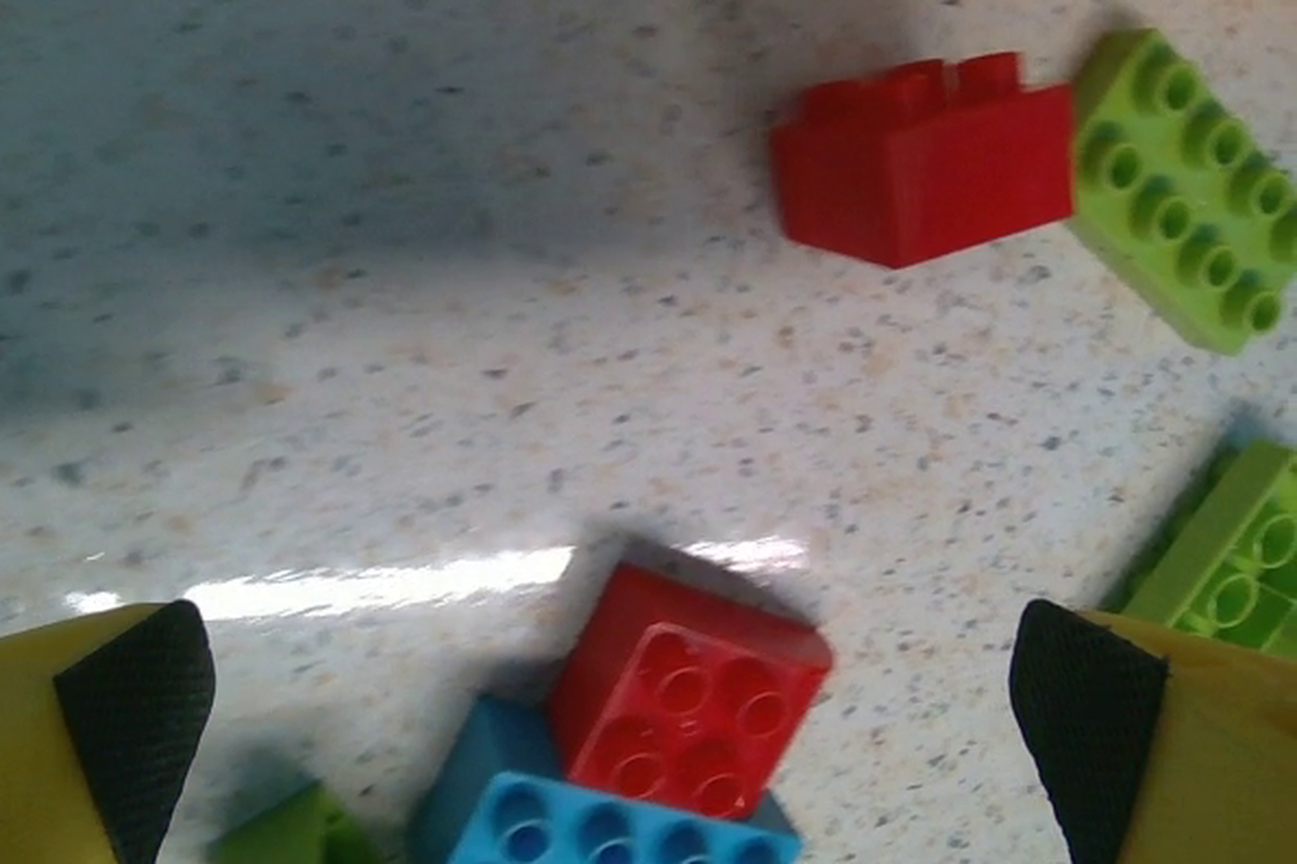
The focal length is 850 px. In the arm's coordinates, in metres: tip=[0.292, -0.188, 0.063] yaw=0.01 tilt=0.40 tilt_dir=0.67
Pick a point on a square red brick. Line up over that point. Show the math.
Square red brick: at (684, 690)
Spot straight below the gripper: (515, 477)
Offset right in the picture ≈ 0.023 m
Offset up in the picture ≈ -0.032 m
Picture right, in the arm's axes = (cos(yaw), sin(yaw)) = (cos(0.01), sin(0.01)) = (1.000, 0.010)
Picture up, in the arm's axes = (-sin(yaw), cos(yaw)) = (-0.010, 1.000)
Move = offset right × picture right + offset up × picture up = 0.023 × (1.000, 0.010) + (-0.032) × (-0.010, 1.000) = (0.023, -0.032) m
Goal = tip + move = (0.292, -0.188) + (0.023, -0.032) = (0.315, -0.220) m
Distance to move = √(0.023² + (-0.032)²) = 0.039 m
Lined up to begin with (within 0.02 m)? 0.039 ≥ 0.02, so no
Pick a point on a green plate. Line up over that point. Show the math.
Green plate: at (1184, 190)
Spot straight below the gripper: (515, 477)
Offset right in the picture ≈ 0.123 m
Offset up in the picture ≈ 0.046 m
Picture right, in the arm's axes = (cos(yaw), sin(yaw)) = (cos(0.01), sin(0.01)) = (1.000, 0.010)
Picture up, in the arm's axes = (-sin(yaw), cos(yaw)) = (-0.010, 1.000)
Move = offset right × picture right + offset up × picture up = 0.123 × (1.000, 0.010) + 0.046 × (-0.010, 1.000) = (0.123, 0.047) m
Goal = tip + move = (0.292, -0.188) + (0.123, 0.047) = (0.415, -0.141) m
Distance to move = √(0.123² + 0.047²) = 0.132 m
Lined up to begin with (within 0.02 m)? 0.132 ≥ 0.02, so no
